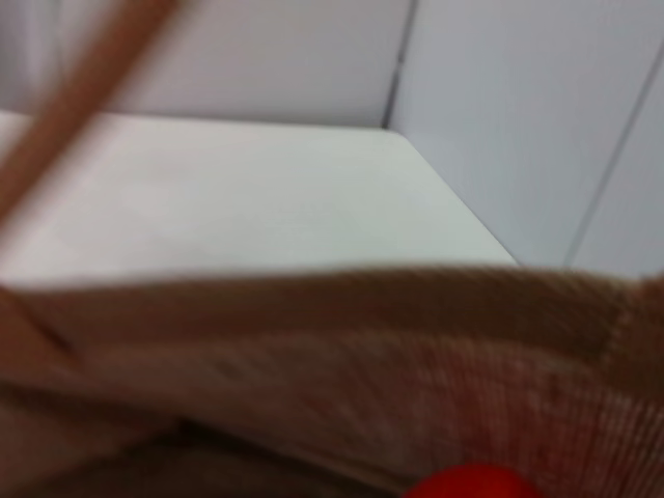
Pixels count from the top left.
In the depth comparison of the spot at pixel (x=222, y=102) and the spot at pixel (x=499, y=28), the closer one is the spot at pixel (x=499, y=28).
In the depth comparison of the spot at pixel (x=176, y=240) and the spot at pixel (x=435, y=121), the closer one is the spot at pixel (x=176, y=240).
In the depth comparison of the spot at pixel (x=352, y=27) and the spot at pixel (x=611, y=48), the closer one is the spot at pixel (x=611, y=48).
